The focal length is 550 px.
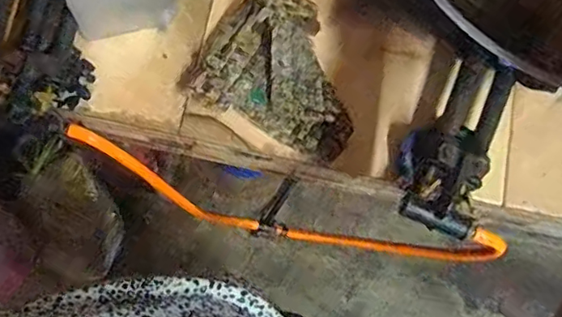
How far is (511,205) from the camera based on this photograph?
2.279 ft

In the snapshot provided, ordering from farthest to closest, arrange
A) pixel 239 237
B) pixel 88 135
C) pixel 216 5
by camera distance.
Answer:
pixel 239 237 > pixel 216 5 > pixel 88 135

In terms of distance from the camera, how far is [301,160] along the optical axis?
68.2 cm

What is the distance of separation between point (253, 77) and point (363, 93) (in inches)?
5.80

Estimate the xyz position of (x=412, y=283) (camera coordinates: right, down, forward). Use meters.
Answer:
(0.338, 0.324, 1.456)

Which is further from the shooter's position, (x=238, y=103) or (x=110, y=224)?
(x=110, y=224)

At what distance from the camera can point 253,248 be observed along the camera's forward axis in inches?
54.80

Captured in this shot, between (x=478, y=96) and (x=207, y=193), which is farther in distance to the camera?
(x=207, y=193)

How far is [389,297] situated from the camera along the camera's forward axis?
4.784ft

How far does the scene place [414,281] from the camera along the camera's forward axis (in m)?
1.46

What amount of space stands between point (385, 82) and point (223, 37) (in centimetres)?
21.5

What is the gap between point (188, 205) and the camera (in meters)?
0.82

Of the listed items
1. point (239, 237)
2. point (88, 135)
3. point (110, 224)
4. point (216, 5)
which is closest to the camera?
point (88, 135)

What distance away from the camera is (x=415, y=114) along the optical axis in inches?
27.39

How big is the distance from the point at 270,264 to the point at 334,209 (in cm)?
23.5

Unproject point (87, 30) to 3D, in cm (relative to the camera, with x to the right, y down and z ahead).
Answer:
(-23.6, -15.6, 64.5)

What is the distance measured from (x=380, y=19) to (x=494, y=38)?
0.684ft

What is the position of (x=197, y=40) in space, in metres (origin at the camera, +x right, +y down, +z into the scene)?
(-0.108, -0.151, 0.695)

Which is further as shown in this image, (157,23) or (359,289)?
(359,289)

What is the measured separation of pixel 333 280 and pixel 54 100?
3.291ft

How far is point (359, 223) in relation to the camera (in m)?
1.47

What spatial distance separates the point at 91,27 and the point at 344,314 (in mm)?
1055

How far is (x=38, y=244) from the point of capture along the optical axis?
101.6 cm
